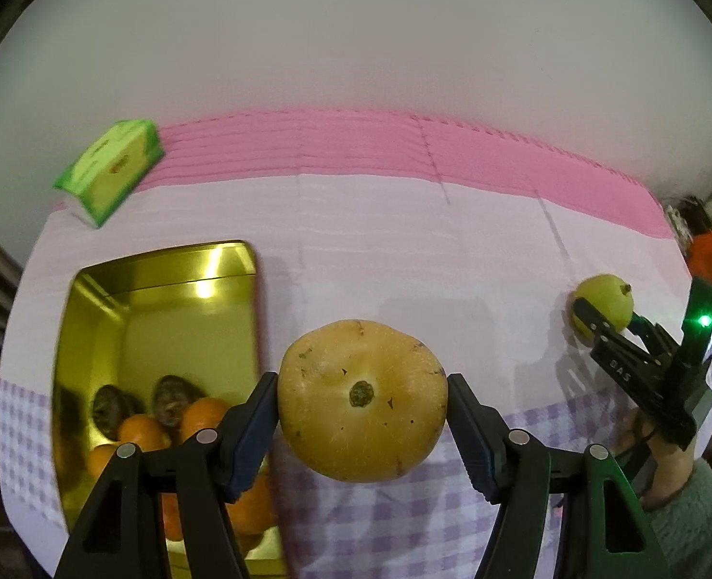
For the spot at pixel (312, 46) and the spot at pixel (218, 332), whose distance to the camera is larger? spot at pixel (312, 46)
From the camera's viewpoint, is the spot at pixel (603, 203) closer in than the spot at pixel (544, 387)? no
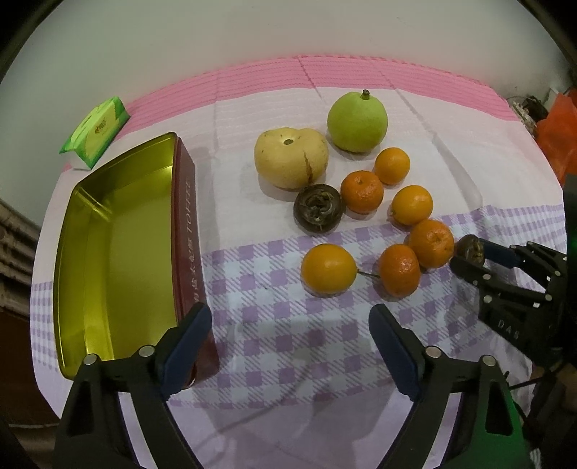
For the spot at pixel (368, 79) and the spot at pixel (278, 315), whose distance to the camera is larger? spot at pixel (368, 79)
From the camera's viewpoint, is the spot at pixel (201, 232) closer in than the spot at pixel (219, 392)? no
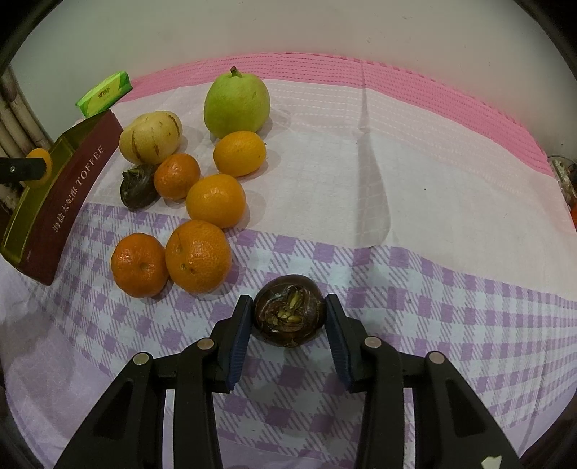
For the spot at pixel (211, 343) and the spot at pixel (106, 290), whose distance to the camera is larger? spot at pixel (106, 290)
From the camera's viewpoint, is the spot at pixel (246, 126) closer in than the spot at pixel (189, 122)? yes
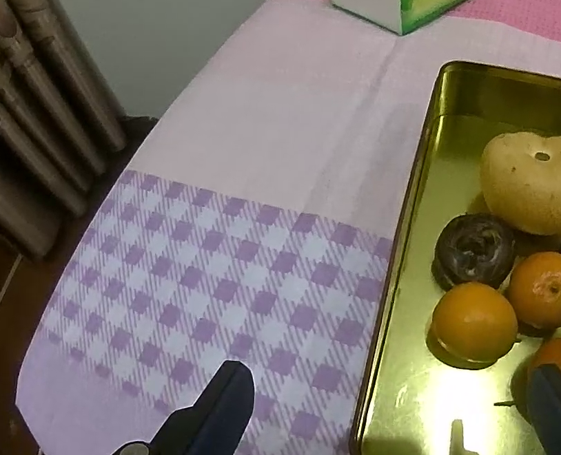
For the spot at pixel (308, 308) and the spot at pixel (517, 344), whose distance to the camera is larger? spot at pixel (308, 308)
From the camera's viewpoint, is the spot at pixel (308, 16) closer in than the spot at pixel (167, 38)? yes
